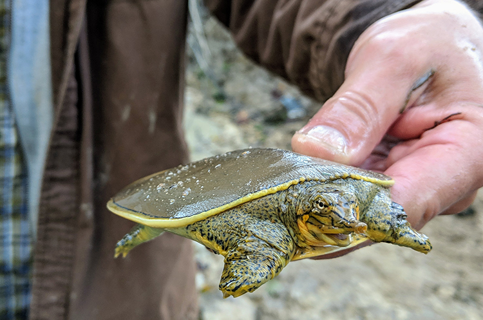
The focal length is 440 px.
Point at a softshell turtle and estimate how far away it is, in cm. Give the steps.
Position in the image: (265, 210)
Endpoints: (107, 205), (404, 213)
Apparent size = sqrt((404 - 107)^2 + (213 - 205)^2) = 297 px
Physical size ≈ 11.4 cm
Distance = focal length * physical size / apparent size = 440 * 11.4 / 297 = 16.9 cm
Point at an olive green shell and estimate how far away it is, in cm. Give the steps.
Position in the image: (223, 185)
Endpoints: (107, 207), (389, 178)
Apparent size = sqrt((389 - 107)^2 + (207 - 178)^2) = 283 px
Physical size ≈ 11.1 cm
Distance = focal length * physical size / apparent size = 440 * 11.1 / 283 = 17.3 cm
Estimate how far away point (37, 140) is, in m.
0.218
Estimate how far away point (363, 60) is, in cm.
18.4
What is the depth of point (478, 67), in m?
0.178
